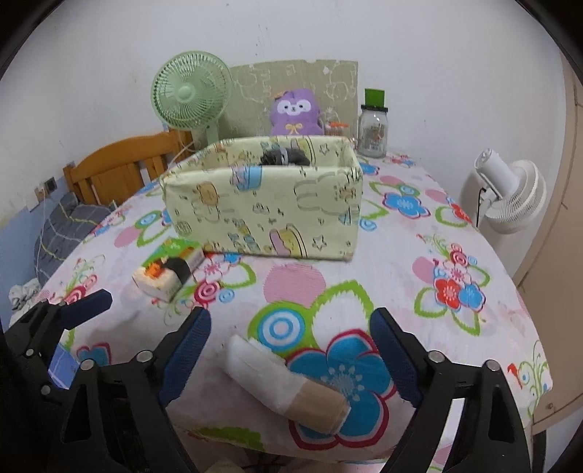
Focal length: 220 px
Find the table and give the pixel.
<456, 346>
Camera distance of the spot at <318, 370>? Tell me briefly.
The spot at <318, 370> is at a depth of 5.6 in.
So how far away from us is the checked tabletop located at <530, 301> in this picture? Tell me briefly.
I don't see the checked tabletop anywhere in the frame.
